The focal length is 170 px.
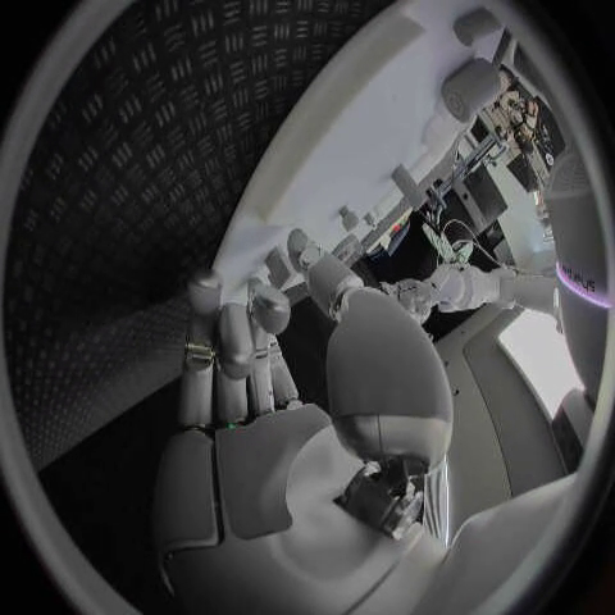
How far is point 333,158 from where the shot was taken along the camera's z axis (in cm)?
7.0

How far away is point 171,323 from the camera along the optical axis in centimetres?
11.1

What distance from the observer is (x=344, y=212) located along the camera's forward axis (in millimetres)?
126

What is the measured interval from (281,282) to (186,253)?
0.070 meters

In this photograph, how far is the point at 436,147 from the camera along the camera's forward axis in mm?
172

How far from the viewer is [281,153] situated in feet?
0.205

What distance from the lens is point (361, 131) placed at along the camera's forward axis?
0.209ft

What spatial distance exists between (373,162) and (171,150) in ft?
0.371

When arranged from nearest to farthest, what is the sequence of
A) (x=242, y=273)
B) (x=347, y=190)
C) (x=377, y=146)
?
(x=377, y=146) → (x=347, y=190) → (x=242, y=273)

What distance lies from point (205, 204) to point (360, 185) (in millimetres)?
106

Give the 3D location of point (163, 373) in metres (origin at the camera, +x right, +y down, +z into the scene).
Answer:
(-0.162, 0.063, 0.156)

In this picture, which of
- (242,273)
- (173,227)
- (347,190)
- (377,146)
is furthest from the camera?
(242,273)

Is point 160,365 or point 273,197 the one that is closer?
point 273,197

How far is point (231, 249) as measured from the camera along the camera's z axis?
9.7 cm

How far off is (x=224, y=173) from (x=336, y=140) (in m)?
0.050

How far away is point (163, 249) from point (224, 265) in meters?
0.043

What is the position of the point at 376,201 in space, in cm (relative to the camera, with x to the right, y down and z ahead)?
(10.2, -11.7, 21.1)

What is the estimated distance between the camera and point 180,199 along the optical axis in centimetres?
5.5

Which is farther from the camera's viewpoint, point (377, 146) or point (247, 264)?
point (247, 264)

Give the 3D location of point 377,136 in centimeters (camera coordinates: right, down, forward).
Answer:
(4.2, -7.6, 7.3)

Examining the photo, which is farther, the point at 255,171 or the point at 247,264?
the point at 247,264

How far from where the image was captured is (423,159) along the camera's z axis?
0.609 ft

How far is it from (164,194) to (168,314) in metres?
0.079
